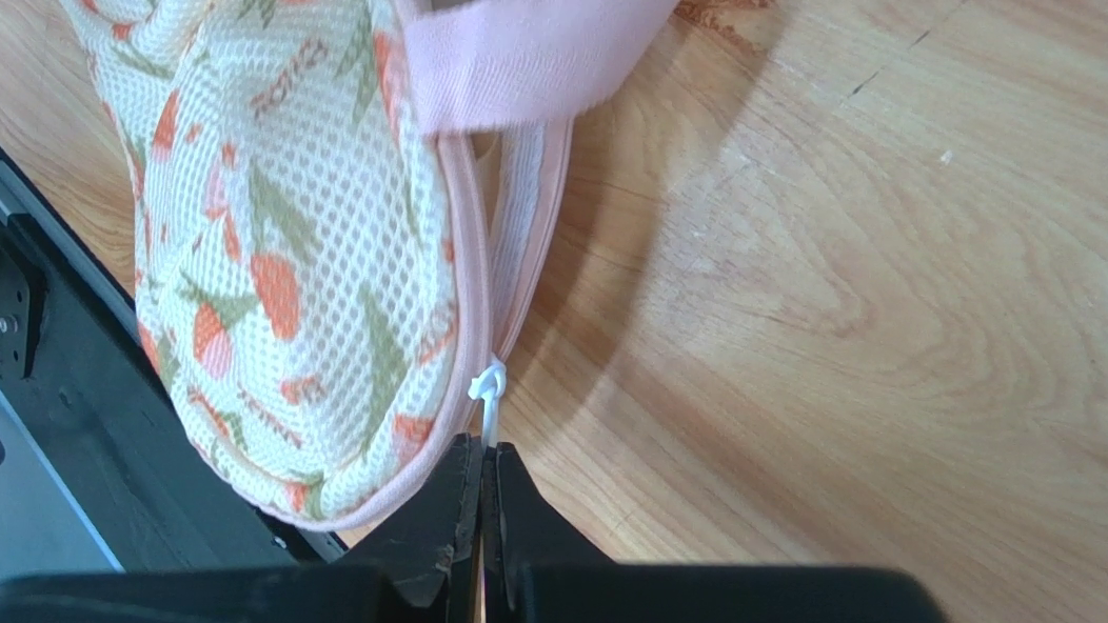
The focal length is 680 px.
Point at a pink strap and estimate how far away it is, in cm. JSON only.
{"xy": [518, 61], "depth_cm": 11.1}
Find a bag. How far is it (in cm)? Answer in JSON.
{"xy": [344, 235], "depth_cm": 14.3}
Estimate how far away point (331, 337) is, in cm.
15.2
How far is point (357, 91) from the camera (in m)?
0.137
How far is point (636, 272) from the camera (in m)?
0.161
